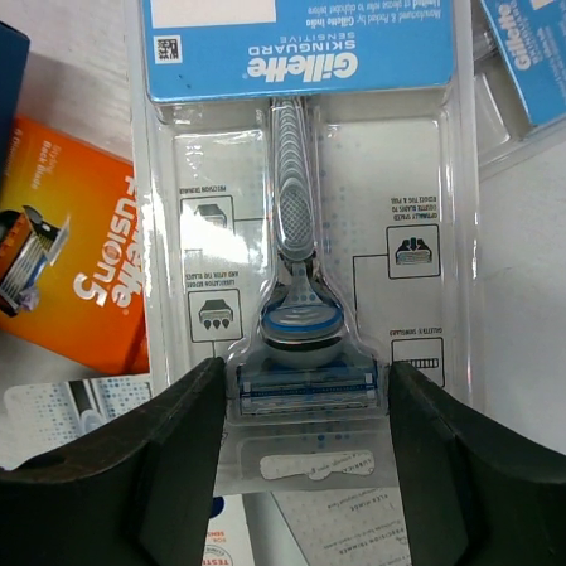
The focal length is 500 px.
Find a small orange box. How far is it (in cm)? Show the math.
Pixel: (63, 276)
Edges: (58, 352), (100, 151)
Size in pixels = √((100 − 58)² + (352 − 151)²) = 205 px
Real size ≈ 9.8 cm
Distance from the camera = focal length × real size ÷ size in pixels = 500 × 9.8 ÷ 205 = 23.9 cm
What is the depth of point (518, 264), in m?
0.250
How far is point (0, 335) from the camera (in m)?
0.265
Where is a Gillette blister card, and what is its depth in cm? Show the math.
Pixel: (217, 49)
Edges: (145, 51), (451, 51)
Size in pixels = 451 − 145 = 306 px
Real size ≈ 7.7 cm
Distance from the camera = focal length × real size ÷ size in pixels = 500 × 7.7 ÷ 306 = 12.6 cm
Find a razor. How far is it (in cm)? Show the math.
Pixel: (306, 364)
Edges: (290, 98), (310, 411)
Size in pixels = √((310 − 290)² + (411 − 98)²) = 314 px
Real size ≈ 8.6 cm
Distance from the camera = focal length × real size ÷ size in pixels = 500 × 8.6 ÷ 314 = 13.7 cm
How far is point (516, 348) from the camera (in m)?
0.258
